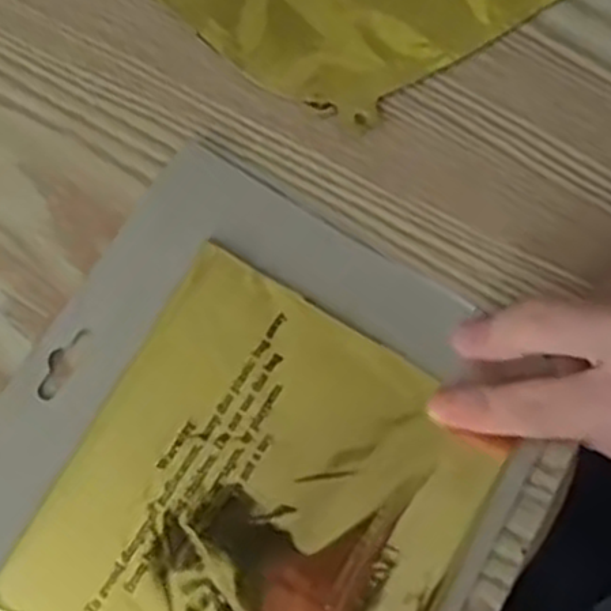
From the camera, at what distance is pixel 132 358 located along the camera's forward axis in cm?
34.1

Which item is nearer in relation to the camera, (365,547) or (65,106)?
(365,547)

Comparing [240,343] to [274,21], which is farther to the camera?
[274,21]

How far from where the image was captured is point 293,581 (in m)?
0.325

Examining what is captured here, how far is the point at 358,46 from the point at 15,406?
19.6 centimetres

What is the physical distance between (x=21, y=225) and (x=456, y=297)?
0.164 m

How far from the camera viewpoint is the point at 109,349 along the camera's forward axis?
341mm

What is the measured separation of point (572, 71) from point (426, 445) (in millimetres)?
166

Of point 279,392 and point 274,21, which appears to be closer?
point 279,392

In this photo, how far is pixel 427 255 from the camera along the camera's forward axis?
0.367 m

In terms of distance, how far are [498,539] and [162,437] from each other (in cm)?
11.6

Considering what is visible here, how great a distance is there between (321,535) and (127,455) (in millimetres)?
69

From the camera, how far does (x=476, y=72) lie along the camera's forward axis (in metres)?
0.390

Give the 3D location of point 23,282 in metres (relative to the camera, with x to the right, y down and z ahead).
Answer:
(-0.104, -0.008, 0.347)

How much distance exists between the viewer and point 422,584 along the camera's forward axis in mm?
333

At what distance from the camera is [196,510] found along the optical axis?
32.4cm

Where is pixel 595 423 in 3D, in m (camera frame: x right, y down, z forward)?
(0.088, 0.035, 0.313)

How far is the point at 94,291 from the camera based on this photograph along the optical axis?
1.141 ft

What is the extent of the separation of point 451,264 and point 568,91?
9.1cm

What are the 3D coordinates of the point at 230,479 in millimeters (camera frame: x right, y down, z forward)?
(-26, 57, 330)

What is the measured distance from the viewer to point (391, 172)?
0.373 meters
